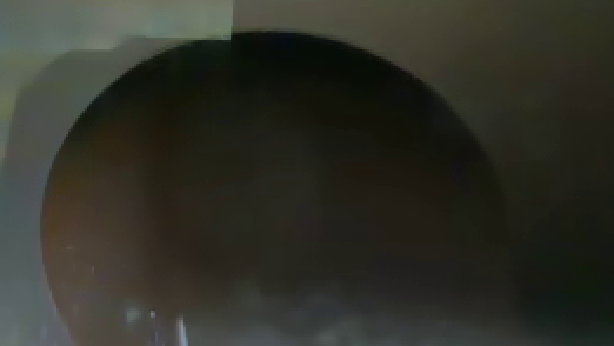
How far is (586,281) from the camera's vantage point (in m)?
0.079

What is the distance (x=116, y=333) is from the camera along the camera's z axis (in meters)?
0.081

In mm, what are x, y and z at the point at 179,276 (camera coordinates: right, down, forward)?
(-13, 11, 79)

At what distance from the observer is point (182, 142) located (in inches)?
2.94

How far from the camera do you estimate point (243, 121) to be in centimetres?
7.4

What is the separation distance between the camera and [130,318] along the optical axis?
81 millimetres

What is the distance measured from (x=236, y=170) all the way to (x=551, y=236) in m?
0.032

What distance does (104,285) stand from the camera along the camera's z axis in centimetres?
8.0

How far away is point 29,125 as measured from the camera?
75mm

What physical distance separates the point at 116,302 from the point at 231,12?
0.107 feet

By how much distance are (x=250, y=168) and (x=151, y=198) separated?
0.034ft

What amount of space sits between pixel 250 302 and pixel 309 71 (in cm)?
2.5

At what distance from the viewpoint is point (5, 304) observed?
0.264 feet

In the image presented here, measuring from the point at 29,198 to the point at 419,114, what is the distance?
0.040m

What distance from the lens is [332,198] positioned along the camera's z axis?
0.076 meters

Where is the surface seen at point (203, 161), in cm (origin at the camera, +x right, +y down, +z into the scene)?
(-1.0, -0.1, 7.5)

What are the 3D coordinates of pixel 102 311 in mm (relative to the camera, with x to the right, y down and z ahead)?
(-22, 15, 80)
